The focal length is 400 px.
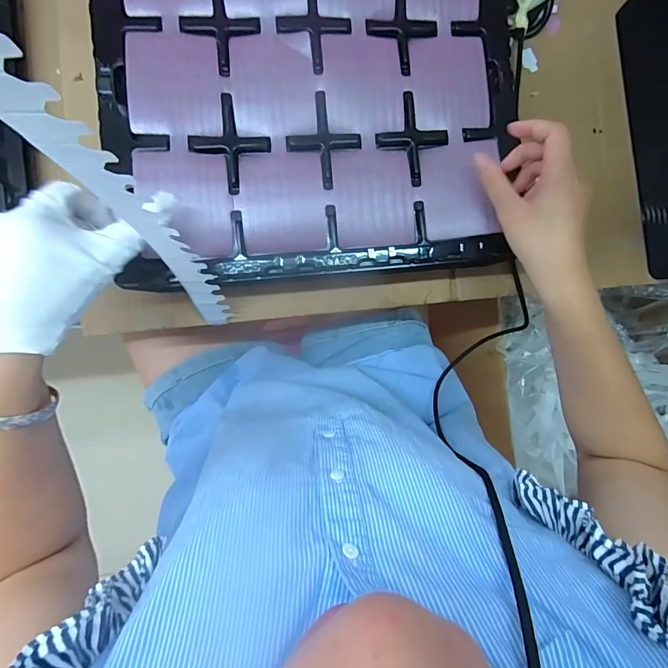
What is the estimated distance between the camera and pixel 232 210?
34.8 cm

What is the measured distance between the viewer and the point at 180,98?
33.5cm

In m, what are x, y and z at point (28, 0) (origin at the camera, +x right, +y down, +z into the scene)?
(-0.307, -0.338, 0.402)

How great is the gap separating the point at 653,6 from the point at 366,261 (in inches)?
16.82

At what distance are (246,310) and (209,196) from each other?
132mm

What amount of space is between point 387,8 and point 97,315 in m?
0.410

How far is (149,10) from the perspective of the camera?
0.331 meters

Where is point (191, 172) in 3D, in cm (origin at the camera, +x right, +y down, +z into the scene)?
(-11.9, -13.9, 34.0)

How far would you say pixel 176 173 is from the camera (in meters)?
0.336

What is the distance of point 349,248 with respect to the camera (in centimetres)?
35.6

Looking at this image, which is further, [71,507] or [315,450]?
[71,507]

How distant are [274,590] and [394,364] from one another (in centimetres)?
34.1

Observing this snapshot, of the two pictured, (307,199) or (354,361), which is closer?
(307,199)

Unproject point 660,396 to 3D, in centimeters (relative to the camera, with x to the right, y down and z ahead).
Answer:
(63.4, 12.0, 73.0)

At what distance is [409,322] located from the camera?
56.5 centimetres

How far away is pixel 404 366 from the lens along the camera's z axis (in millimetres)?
542

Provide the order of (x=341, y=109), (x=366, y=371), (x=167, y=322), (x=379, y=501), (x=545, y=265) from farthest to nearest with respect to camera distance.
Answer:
(x=366, y=371), (x=167, y=322), (x=341, y=109), (x=545, y=265), (x=379, y=501)

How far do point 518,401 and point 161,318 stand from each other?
632mm

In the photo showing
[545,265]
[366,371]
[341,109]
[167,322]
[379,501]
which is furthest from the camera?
[366,371]

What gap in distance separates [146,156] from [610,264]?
20.21 inches

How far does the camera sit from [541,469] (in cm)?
73.7

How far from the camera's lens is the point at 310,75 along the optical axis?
1.122ft

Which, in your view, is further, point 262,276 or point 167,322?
point 167,322
